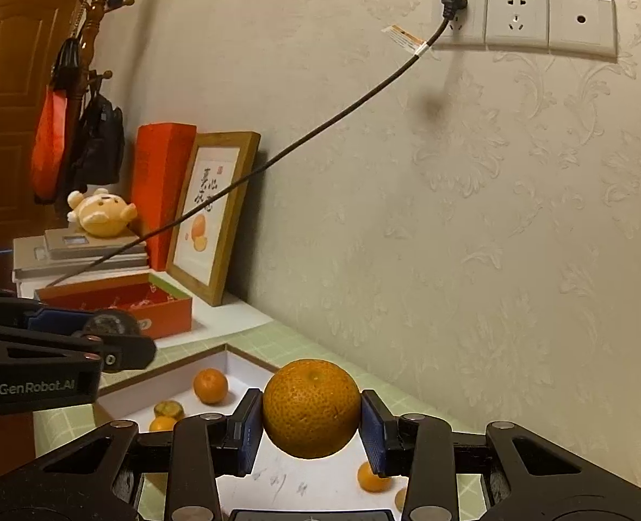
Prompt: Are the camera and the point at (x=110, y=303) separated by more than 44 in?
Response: No

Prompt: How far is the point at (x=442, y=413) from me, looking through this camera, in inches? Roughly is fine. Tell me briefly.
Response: The camera sees the point at (x=442, y=413) at a depth of 20 in.

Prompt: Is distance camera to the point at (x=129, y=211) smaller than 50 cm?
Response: No

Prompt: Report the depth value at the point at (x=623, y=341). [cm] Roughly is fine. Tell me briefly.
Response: Seen from the camera, the point at (x=623, y=341) lies at a depth of 36 cm.

